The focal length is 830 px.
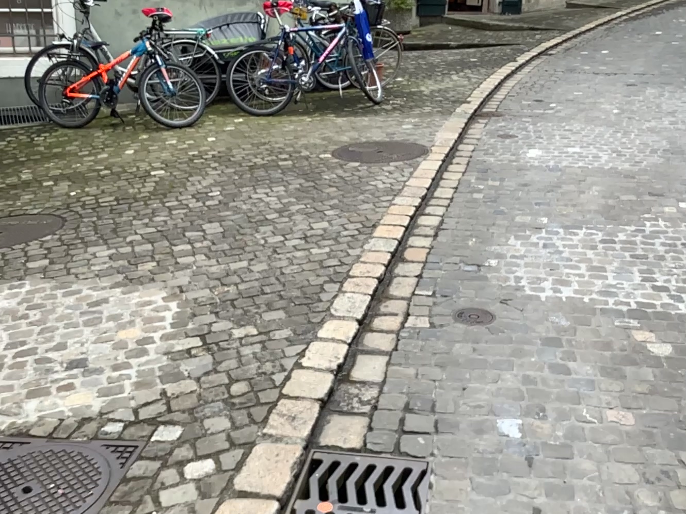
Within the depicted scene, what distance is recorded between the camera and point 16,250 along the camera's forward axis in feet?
14.4

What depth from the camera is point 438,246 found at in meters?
4.17

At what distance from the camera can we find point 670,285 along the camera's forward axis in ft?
12.0

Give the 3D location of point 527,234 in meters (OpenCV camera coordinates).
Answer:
(0.96, -0.11, 4.28)

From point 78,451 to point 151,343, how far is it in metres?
0.70

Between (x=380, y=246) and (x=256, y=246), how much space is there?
0.62 m

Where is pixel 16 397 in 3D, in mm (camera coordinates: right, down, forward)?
(-1121, 483, 2917)

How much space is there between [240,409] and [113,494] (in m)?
0.51

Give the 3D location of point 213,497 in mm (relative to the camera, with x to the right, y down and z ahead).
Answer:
(-355, 664, 2320)

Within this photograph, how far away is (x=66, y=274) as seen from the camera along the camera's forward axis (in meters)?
4.01

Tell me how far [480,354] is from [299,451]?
89 cm

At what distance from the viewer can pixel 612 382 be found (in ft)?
9.53

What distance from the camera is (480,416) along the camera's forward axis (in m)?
2.72

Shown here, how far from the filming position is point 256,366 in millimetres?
2991

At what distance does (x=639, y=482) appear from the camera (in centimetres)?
238

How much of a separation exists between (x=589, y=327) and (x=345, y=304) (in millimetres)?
997

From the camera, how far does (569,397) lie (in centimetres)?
282
